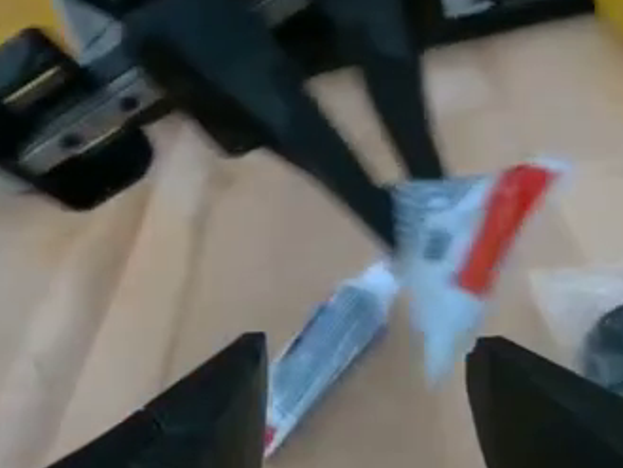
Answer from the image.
The point at [266, 86] is how far from the camera (meters)? 0.138 meters
Does the point at [161, 44] fall at a range of less than 0.32 meters from the camera? (Y/N) Y
Depth estimate for the point at [23, 203], please. Give it in meters. 0.454 meters
Let me know the depth of the point at [188, 144]. Give it in meters. 0.465 meters
Depth to the point at [10, 158], please. Give it in meters. 0.168 meters
What's the depth to the point at [449, 226] (meters)? 0.128 meters
